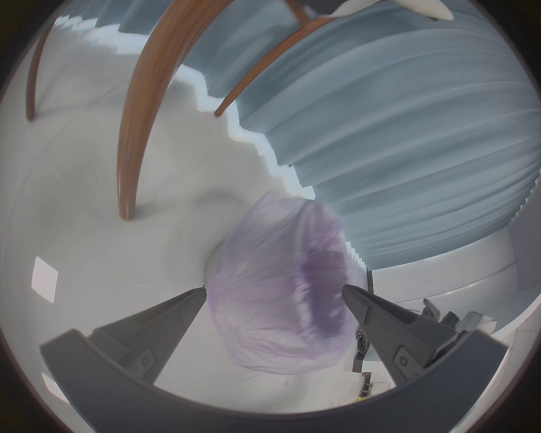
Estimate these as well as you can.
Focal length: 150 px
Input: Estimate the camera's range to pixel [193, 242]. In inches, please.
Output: 11.4 in
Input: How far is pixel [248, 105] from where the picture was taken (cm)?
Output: 43.3 cm
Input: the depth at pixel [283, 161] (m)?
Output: 0.571 m
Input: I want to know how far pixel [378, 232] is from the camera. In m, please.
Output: 1.033 m
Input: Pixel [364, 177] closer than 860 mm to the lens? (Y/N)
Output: Y
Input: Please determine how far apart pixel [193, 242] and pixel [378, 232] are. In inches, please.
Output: 51.1 in
